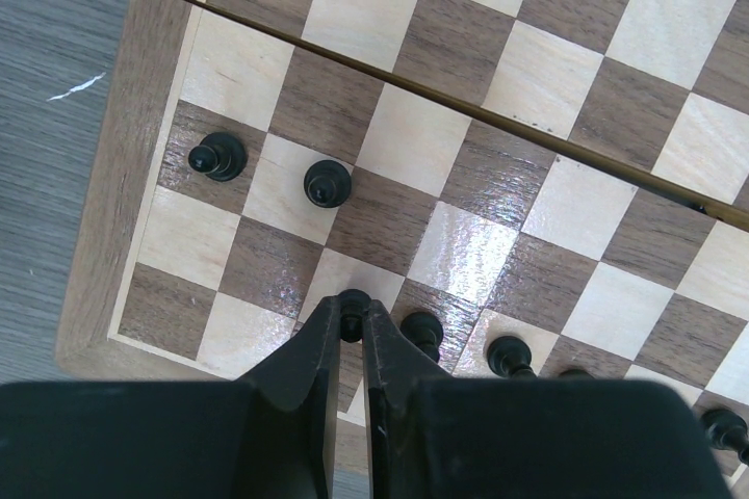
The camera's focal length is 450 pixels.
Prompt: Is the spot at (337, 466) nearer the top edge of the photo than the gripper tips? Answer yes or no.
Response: No.

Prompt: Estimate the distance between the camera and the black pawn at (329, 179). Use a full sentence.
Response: Looking through the camera, the black pawn at (329, 179) is about 14 centimeters away.

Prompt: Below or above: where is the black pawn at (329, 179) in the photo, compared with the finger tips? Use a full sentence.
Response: In the photo, the black pawn at (329, 179) is above the finger tips.

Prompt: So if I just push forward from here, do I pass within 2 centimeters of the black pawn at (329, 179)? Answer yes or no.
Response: no

